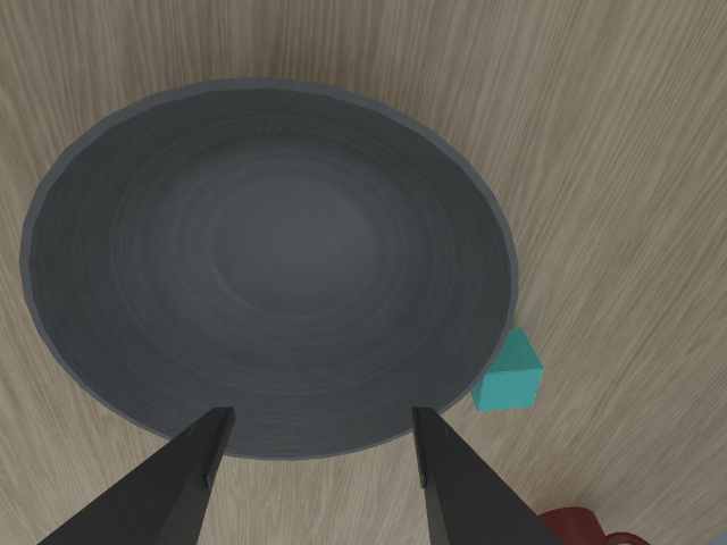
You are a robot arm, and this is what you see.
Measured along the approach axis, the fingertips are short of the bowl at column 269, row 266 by 112 millimeters.
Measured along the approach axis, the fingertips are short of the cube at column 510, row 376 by 102 millimeters.
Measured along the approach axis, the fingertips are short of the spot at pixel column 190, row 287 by 106 millimeters.
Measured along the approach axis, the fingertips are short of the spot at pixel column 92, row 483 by 140 millimeters.
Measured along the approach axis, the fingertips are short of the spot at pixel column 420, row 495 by 167 millimeters.
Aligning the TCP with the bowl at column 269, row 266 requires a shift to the left.
